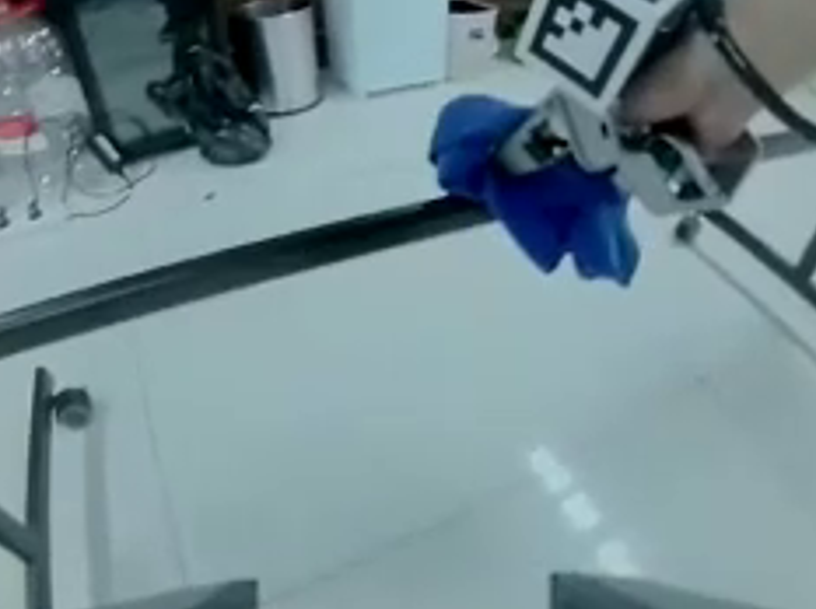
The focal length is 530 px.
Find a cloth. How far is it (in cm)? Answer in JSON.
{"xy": [544, 183], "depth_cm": 36.7}
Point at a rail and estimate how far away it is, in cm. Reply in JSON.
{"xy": [159, 288], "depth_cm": 34.7}
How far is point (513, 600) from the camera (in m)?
0.56
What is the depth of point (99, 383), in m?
0.78
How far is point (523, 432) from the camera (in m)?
0.72
